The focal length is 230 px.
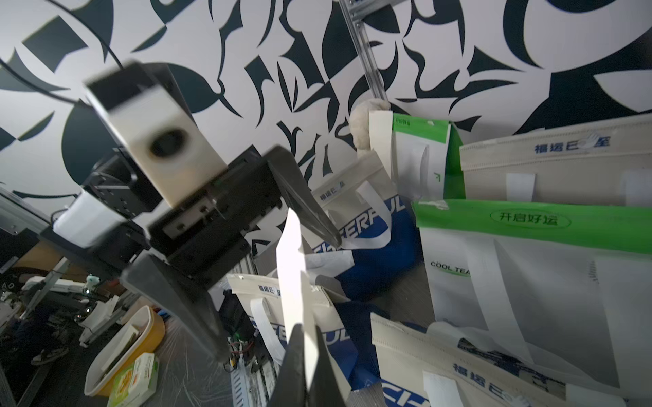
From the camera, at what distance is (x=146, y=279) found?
140mm

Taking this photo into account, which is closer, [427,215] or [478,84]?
[427,215]

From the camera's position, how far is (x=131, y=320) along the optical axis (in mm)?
863

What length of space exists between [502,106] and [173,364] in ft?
3.609

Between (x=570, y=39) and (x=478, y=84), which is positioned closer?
(x=570, y=39)

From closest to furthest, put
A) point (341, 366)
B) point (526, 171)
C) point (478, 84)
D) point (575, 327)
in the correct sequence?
1. point (575, 327)
2. point (526, 171)
3. point (341, 366)
4. point (478, 84)

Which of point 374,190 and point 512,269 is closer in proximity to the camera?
point 512,269

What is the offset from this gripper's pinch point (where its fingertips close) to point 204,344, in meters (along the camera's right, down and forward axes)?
(-0.063, 0.023, 0.035)

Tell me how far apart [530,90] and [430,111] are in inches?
10.24

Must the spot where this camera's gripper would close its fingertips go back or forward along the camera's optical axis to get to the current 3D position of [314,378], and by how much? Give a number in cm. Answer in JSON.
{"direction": "back", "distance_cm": 3.1}

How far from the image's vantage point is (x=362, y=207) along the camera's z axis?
43.0 centimetres

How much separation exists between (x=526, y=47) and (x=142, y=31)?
82.1 centimetres

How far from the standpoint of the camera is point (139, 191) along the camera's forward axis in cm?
23.7

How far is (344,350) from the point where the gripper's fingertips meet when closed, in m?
0.298

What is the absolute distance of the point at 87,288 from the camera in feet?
3.554

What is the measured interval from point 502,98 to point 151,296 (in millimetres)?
700

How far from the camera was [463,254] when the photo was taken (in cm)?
25.2

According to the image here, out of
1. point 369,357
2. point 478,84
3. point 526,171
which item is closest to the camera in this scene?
point 526,171

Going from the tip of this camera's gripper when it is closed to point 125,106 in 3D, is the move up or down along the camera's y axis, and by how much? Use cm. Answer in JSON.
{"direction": "up", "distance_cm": 9.3}

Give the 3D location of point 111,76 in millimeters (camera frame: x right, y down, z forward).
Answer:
(-96, -57, 108)

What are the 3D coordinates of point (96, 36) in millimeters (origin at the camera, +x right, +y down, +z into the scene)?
(-492, -358, 516)

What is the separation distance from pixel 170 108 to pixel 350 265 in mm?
362

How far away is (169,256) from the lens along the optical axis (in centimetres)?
16.9

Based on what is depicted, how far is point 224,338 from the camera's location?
14.5 cm

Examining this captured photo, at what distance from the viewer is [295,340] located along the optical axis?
8.1cm

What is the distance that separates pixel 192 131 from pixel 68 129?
27.34 inches

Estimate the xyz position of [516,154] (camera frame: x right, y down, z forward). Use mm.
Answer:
(227, -53, 255)
